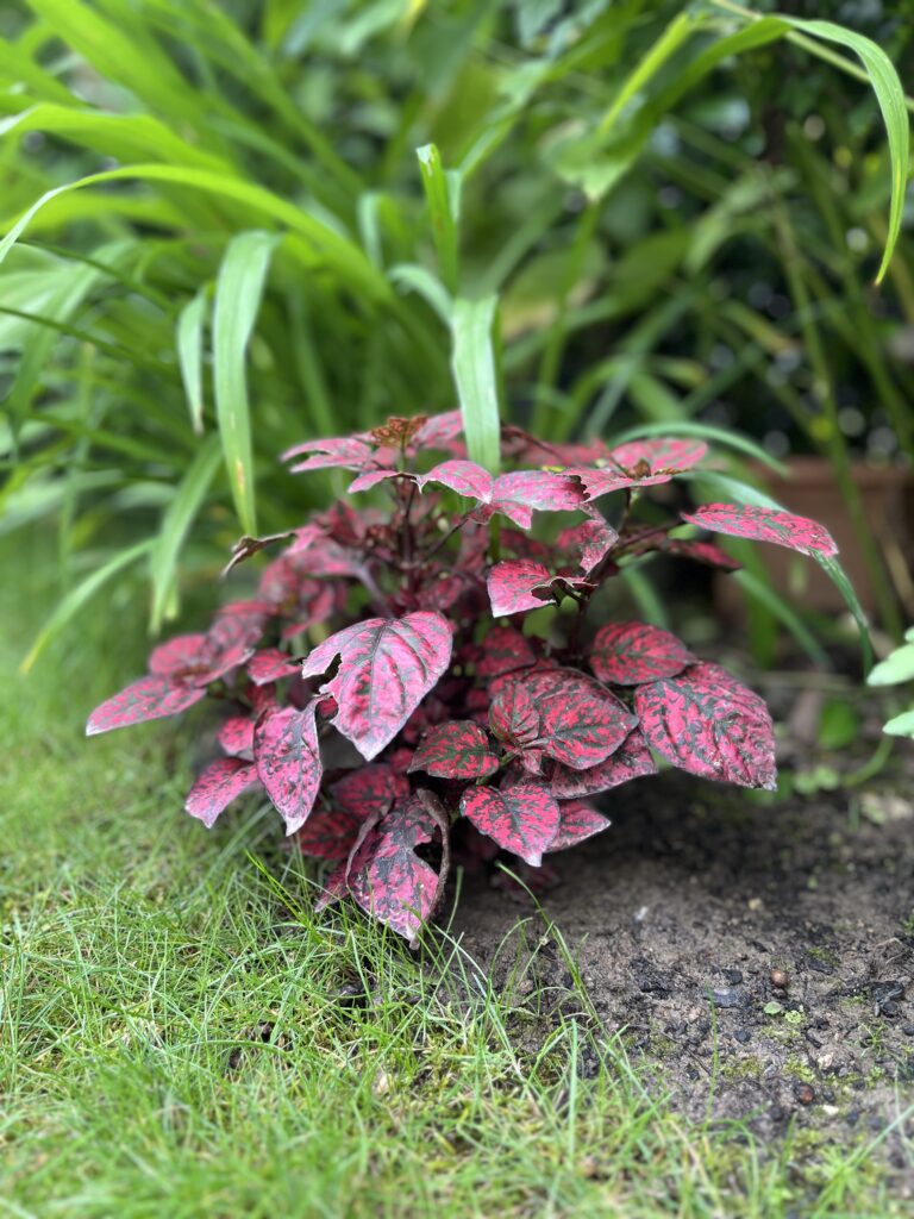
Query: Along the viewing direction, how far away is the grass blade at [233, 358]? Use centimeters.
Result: Approximately 64 centimeters.
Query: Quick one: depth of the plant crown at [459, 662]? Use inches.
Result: Approximately 25 inches.
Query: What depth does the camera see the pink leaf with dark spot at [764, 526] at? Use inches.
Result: Approximately 22 inches.
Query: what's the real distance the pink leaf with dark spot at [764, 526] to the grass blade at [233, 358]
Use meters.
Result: Approximately 0.26 meters.
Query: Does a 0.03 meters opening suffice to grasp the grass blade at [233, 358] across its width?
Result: Yep.
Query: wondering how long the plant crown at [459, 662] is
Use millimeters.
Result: Approximately 320 millimeters.
